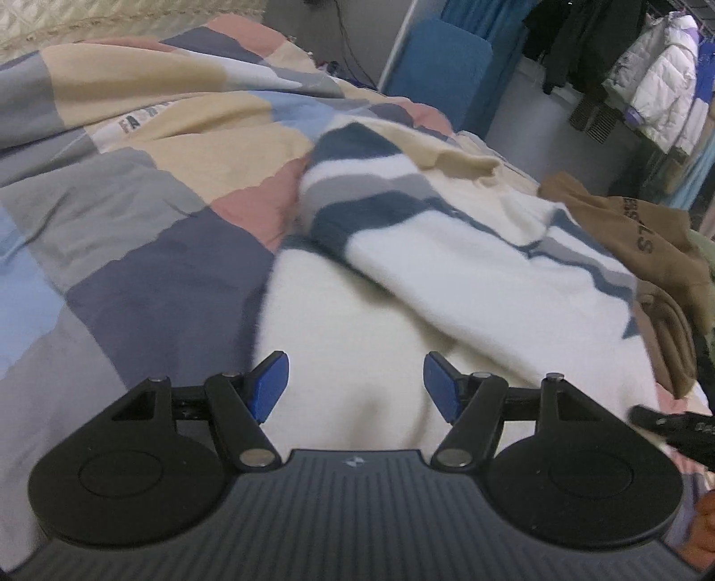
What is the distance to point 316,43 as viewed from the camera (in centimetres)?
124.9

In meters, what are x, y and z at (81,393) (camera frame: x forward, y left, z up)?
(0.121, 0.143, -0.058)

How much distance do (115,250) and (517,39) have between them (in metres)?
2.39

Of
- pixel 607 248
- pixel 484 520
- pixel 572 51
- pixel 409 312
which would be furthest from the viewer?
pixel 572 51

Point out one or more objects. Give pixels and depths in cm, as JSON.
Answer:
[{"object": "brown hoodie", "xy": [639, 237], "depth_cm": 45.0}, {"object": "patchwork quilt", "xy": [148, 250], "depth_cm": 20.9}, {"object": "white sweater", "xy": [402, 277], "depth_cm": 23.1}]

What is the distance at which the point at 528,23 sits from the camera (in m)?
1.26

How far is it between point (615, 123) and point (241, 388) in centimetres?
213.6

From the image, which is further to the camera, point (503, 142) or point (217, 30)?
point (503, 142)

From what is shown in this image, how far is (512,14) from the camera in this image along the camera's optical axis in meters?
1.45

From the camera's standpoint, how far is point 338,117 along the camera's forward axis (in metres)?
0.43

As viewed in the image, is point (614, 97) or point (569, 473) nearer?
point (569, 473)

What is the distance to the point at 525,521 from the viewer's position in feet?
0.13

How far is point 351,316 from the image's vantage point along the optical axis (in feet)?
0.71

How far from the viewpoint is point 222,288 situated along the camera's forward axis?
21.8cm

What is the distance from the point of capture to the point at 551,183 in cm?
72.3

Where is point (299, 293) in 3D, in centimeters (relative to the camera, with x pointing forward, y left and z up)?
(21.1, 3.7, -0.8)

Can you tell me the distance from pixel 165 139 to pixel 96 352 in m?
0.26

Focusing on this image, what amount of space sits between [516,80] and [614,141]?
791mm
